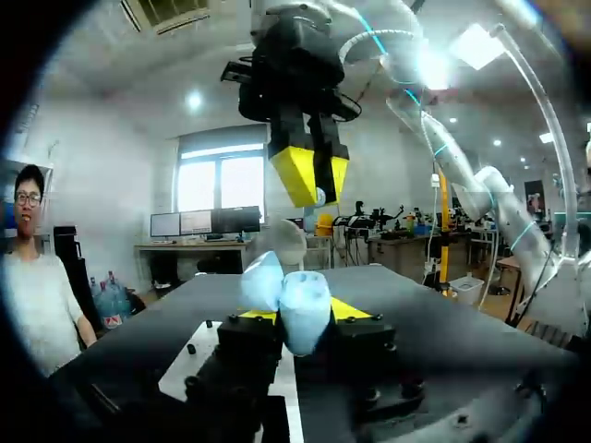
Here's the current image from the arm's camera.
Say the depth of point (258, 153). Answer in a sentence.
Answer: I'd say 2.87 m.
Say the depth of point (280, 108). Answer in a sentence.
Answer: I'd say 0.12 m.
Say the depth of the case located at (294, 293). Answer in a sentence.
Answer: I'd say 0.09 m.
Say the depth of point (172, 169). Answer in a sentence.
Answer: I'd say 2.60 m.
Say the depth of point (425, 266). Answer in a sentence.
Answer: I'd say 1.50 m.
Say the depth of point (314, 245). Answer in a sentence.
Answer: I'd say 2.50 m.
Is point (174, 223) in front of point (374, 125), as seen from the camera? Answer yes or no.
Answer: Yes.
